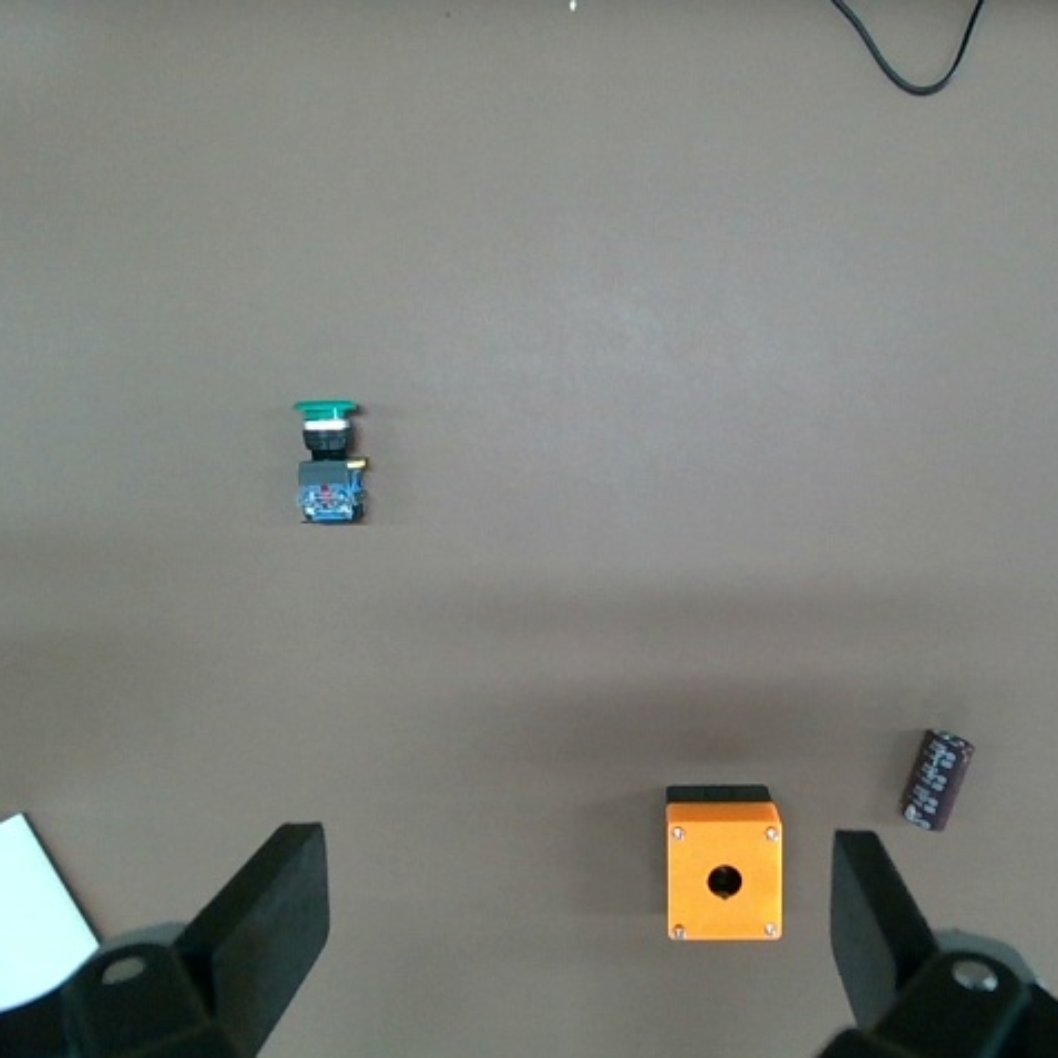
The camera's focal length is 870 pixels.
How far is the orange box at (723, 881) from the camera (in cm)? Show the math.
Real size ≈ 9.5 cm
Endpoints: (723, 787), (723, 938)
Size in the image = 938 − 787 = 151 px
Distance from the camera = focal length × real size / size in the image = 870 × 9.5 / 151 = 54.7 cm
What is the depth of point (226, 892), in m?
0.126
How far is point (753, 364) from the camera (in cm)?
57.0
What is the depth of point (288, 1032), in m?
0.621
